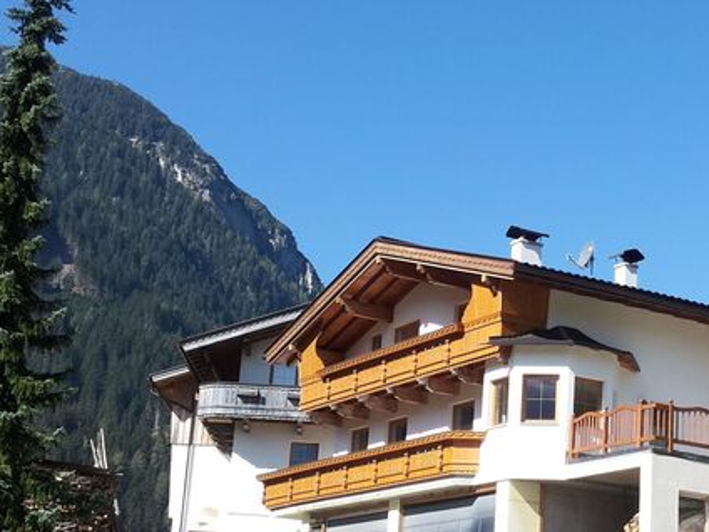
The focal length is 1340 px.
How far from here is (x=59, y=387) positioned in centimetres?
2114

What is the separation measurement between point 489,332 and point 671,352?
4865 millimetres

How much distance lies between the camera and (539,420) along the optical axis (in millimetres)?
32231

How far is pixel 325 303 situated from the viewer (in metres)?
42.9

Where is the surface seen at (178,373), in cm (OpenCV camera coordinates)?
(-689, 430, 5388)

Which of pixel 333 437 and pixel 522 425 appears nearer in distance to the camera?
pixel 522 425

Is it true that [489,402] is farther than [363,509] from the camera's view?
No

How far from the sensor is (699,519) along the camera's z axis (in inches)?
1152

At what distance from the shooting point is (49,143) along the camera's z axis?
21.9 meters

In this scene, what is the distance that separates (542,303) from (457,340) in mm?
2780

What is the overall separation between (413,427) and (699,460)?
12.1 meters

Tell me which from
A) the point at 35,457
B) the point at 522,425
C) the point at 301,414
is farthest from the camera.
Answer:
the point at 301,414

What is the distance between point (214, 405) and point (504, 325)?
19397mm

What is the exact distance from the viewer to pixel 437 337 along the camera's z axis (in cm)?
3618

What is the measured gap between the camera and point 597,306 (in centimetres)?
3399

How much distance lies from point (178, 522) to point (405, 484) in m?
17.2

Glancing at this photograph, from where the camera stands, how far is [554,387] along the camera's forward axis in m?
32.5

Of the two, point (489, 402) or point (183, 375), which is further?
point (183, 375)

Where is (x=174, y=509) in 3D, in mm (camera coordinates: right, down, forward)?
(-6730, 9227, 51342)

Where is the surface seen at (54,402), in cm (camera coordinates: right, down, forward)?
(-452, 209, 2091)

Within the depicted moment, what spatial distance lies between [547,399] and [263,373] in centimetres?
2082

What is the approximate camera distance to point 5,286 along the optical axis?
20.8 metres

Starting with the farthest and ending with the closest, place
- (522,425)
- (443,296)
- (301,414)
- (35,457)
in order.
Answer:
(301,414), (443,296), (522,425), (35,457)
